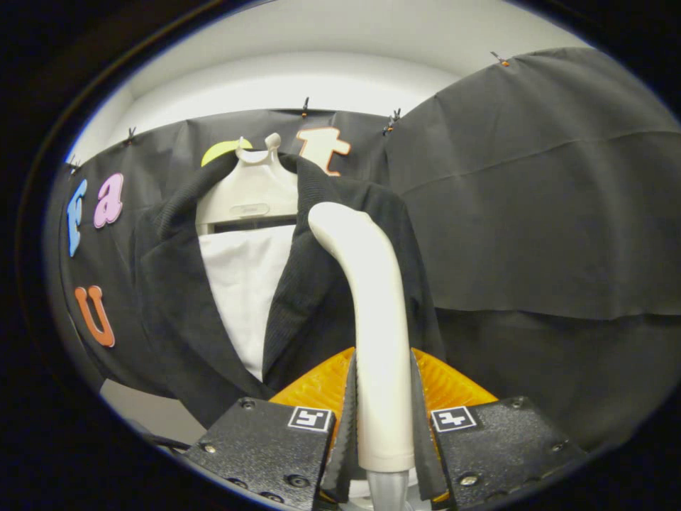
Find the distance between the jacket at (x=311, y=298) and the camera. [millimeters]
221 mm.
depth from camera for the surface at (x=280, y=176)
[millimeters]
Its depth is about 272 mm.
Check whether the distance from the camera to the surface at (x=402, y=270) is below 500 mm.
yes
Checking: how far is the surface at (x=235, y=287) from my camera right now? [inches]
Somewhere near 9.1 in.
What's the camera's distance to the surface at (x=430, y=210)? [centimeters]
Depth: 62.0 cm.
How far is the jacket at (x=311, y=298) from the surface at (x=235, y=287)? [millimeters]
About 88 mm, straight-line.
